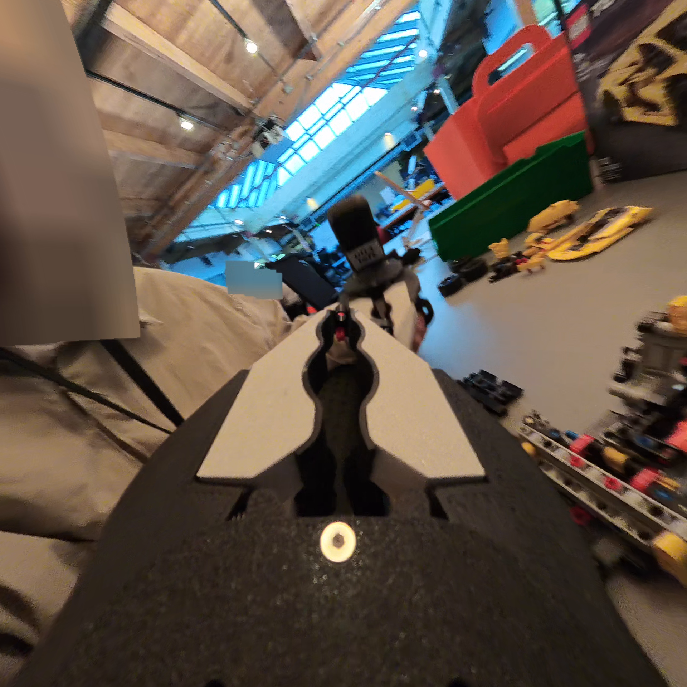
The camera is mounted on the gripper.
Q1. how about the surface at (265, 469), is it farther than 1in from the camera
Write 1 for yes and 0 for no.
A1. 1

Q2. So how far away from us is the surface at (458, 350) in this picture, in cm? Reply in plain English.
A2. The z-distance from the camera to the surface at (458, 350) is 35.7cm.

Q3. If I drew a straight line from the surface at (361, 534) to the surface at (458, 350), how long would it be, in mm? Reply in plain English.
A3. The actual distance between the surface at (361, 534) and the surface at (458, 350) is close to 337mm.

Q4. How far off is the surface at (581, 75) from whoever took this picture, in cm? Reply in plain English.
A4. The surface at (581, 75) lies at roughly 45.1cm from the camera.

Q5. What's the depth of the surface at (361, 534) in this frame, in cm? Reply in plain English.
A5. The surface at (361, 534) has a depth from the camera of 5.1cm.

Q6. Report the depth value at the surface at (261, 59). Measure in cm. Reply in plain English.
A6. Looking through the camera, the surface at (261, 59) is about 391.8cm away.

